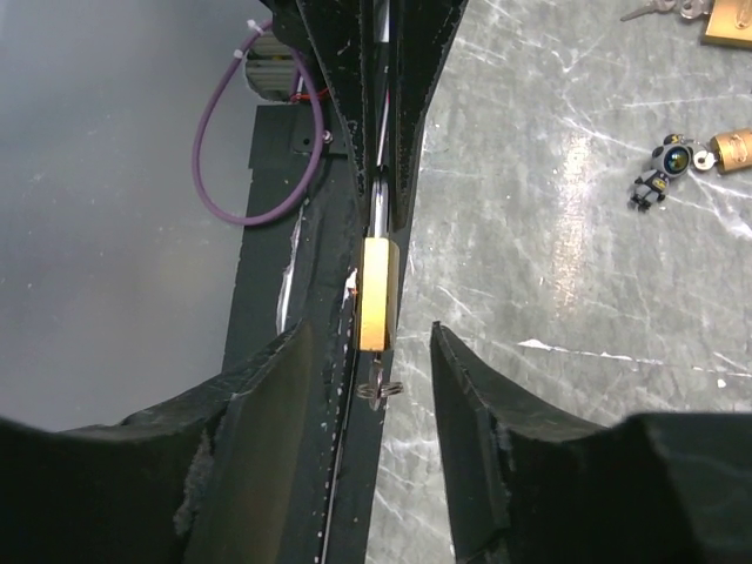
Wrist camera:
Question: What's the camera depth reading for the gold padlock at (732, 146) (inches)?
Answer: 14.1 in

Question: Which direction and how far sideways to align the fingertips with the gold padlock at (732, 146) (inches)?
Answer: Right by 10.9 in

